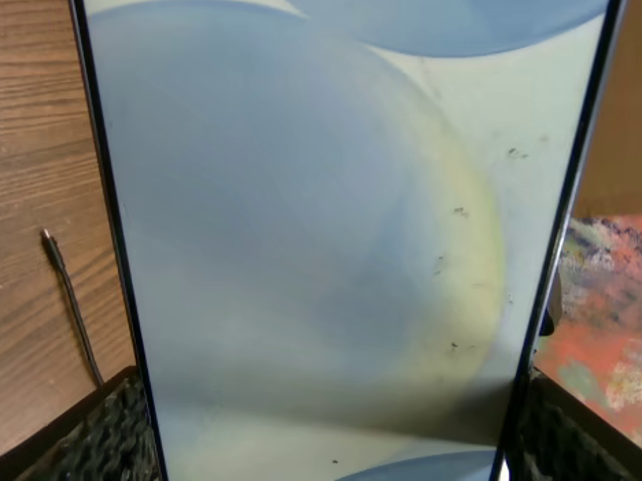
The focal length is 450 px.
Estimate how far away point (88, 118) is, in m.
0.372
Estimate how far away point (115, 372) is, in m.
0.384
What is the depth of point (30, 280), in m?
0.336
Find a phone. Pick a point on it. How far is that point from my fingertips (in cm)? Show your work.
Where the fingertips would meet: pixel (307, 392), depth ≈ 9.5 cm
Phone: pixel (343, 129), depth ≈ 6.9 cm
Forward = object depth − fingertip depth = 6.9 − 9.5 = -2.6 cm
Right of the fingertips ≈ 0.6 cm
Down from the fingertips ≈ -5.0 cm
Distance = √(forward² + right² + down²) = √((-2.6)² + 0.6² + (-5.0)²) = 5.7 cm
